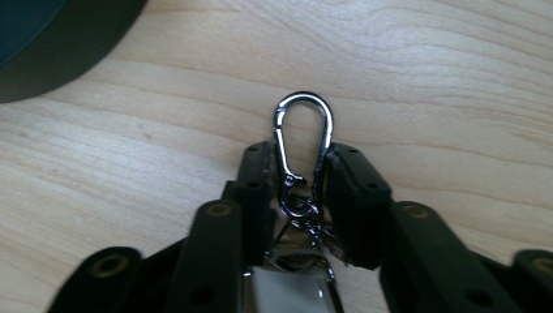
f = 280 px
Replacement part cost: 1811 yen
Operator: Does pixel (21, 158) fall at a range of less than 7 inches from the camera? (Y/N)
Robot: Y
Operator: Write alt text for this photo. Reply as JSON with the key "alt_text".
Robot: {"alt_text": "A robot gripper with a shiny metal clip between its fingers, above a pale wood-grain surface."}
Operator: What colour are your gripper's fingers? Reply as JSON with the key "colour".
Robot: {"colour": "black"}
Operator: the keychain clip at (301, 140) further than 2.9 inches from cam
(Y/N)
Robot: Y
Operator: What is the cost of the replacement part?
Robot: The replacement part costs 1811 yen.
Operator: What's the distance between pixel (367, 129) and the keychain clip at (301, 140)? I need it in inches. No need to be exact. Just the number.
Robot: 1
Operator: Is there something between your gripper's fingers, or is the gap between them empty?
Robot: There is a shiny metal clip between my gripper's fingers.
